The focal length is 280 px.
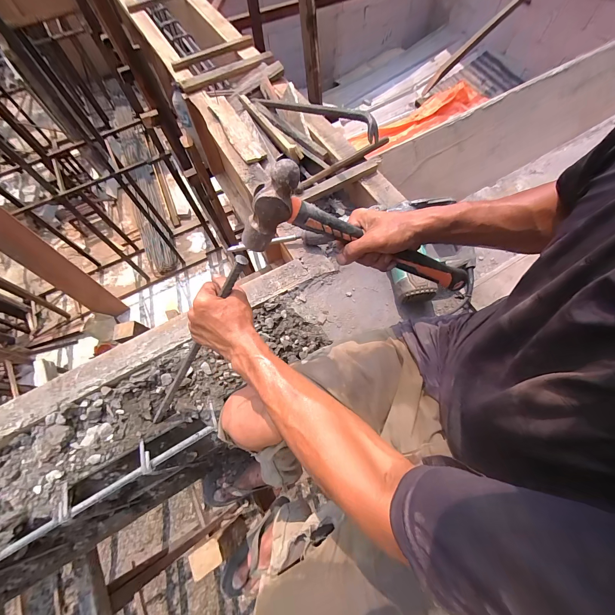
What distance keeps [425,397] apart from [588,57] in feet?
4.745

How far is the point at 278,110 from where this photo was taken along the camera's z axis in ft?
2.845

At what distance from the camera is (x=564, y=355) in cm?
20.2

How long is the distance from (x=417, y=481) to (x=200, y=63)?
1447mm

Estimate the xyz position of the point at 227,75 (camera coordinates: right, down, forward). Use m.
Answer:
(-0.279, -0.811, 0.986)

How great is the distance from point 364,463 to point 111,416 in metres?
0.544

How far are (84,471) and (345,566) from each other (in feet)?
1.649

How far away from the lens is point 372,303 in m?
0.634

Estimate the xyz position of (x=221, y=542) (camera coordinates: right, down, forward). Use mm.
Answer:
(-189, 516, 621)

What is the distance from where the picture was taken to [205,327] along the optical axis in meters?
0.388

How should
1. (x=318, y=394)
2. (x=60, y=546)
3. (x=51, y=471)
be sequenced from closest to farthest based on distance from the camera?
(x=318, y=394) < (x=51, y=471) < (x=60, y=546)

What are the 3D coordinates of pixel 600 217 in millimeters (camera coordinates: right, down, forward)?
(213, -65, 205)

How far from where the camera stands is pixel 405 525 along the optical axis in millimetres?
204

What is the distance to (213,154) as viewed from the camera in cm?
122.5

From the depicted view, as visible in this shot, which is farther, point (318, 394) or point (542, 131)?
point (542, 131)

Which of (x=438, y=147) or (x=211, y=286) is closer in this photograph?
(x=211, y=286)

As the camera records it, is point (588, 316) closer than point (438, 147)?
Yes

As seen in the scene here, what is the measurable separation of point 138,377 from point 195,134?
1029 mm

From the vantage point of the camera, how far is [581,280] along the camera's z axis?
20.7 cm

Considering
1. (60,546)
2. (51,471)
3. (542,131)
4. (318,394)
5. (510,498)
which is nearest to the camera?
(510,498)

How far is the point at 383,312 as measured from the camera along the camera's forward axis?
62.3 centimetres

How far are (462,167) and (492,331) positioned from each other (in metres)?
0.973

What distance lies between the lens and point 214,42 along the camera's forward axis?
1.086m
